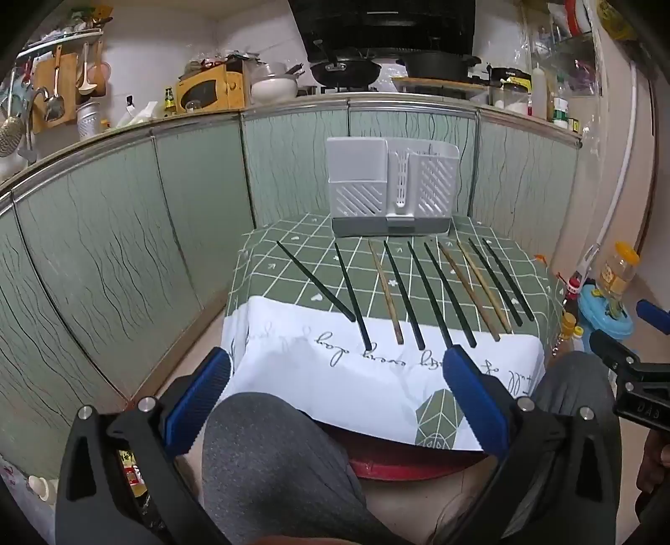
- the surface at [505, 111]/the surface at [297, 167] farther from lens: surface at [297, 167]
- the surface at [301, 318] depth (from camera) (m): 0.311
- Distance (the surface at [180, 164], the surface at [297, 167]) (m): 0.448
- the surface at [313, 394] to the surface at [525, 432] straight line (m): 0.237
